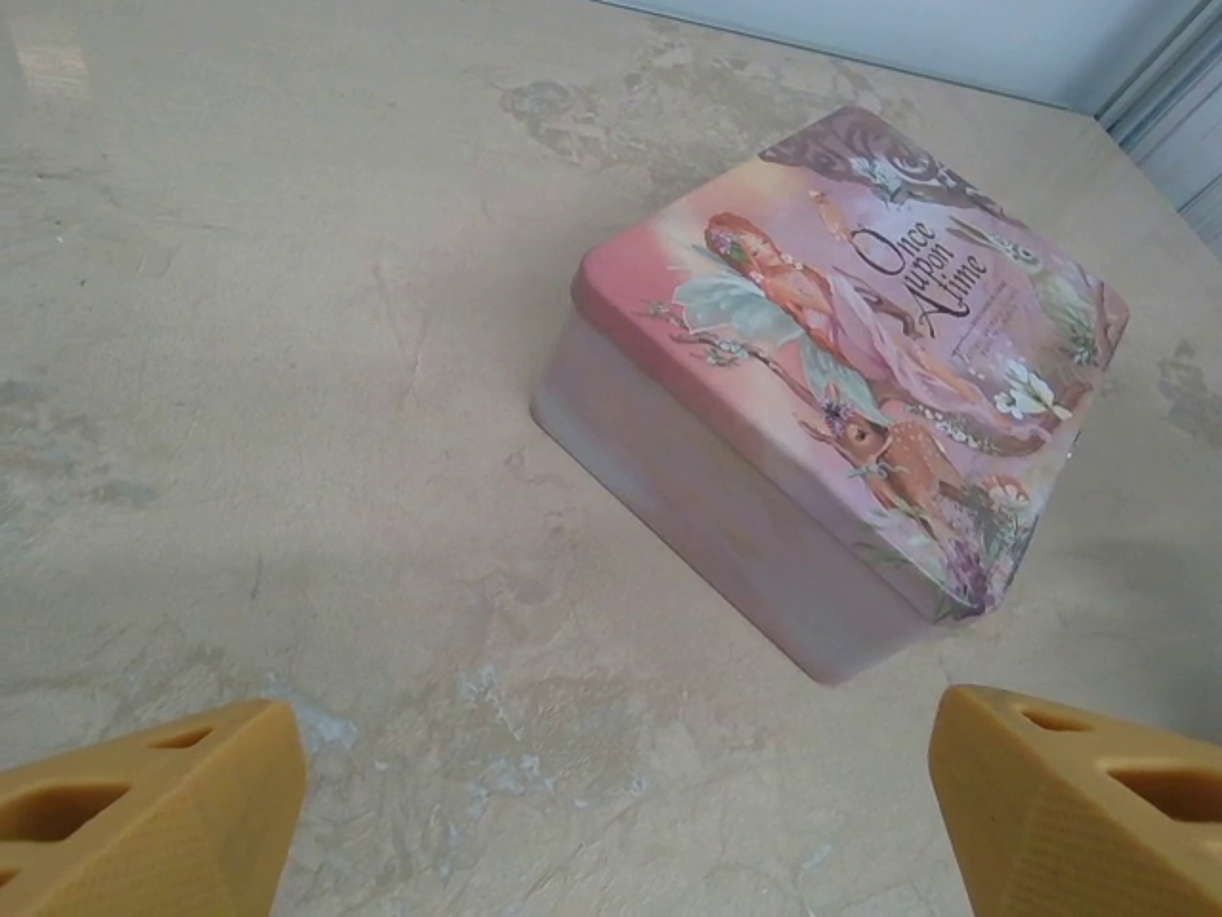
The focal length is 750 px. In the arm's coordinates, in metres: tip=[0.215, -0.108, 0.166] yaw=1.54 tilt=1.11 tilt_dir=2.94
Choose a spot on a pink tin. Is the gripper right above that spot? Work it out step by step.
Pink tin: pixel (841, 400)
Where the gripper would land: (441, 883)
Error right in the image ~ 0.106 m
Error up in the image ~ 0.142 m
Image right, in the arm's axes = (cos(yaw), sin(yaw)) = (cos(1.54), sin(1.54)) = (0.031, 1.000)
Image up, in the arm's axes = (-sin(yaw), cos(yaw)) = (-1.000, 0.031)
Move = error right * image right + error up * image up = 0.106 * (0.031, 1.000) + 0.142 * (-1.000, 0.031) = (-0.139, 0.110) m
Target = tip + move = (0.215, -0.108) + (-0.139, 0.110) = (0.076, 0.002) m
Distance to move = sqrt((-0.139)**2 + 0.110**2) = 0.177 m
Lined up (within 0.02 m)? 0.177 >= 0.02, so no
